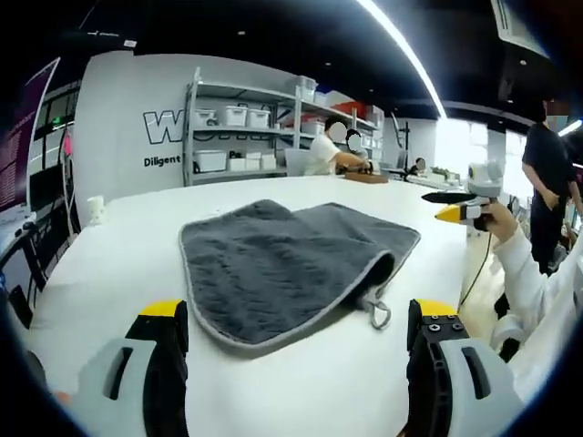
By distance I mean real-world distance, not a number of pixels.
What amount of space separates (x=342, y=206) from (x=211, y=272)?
18.38 inches

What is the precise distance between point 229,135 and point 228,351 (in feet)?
9.814

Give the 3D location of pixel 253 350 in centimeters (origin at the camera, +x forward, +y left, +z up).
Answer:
(14.2, 3.7, -12.0)

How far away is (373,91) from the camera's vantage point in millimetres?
3714

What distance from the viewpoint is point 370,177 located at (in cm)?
136.7

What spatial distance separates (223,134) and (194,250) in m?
2.763

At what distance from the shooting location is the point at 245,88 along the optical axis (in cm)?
198.5

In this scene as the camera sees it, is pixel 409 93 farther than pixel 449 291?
Yes

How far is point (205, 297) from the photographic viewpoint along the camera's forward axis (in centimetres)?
19.8

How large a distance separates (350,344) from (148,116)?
2.921m

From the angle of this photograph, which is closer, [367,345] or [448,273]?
[367,345]

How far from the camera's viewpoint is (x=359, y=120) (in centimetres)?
357.4

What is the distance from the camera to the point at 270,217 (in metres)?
0.424

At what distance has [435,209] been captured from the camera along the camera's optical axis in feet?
2.292

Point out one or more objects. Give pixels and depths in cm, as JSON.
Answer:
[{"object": "white table", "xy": [137, 237], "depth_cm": 33.4}, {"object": "seated person", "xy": [323, 150], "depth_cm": 170.0}]

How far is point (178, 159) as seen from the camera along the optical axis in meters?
2.233

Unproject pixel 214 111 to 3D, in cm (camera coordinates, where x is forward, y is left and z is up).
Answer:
(193.7, 97.5, 128.9)

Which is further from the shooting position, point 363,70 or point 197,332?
point 363,70
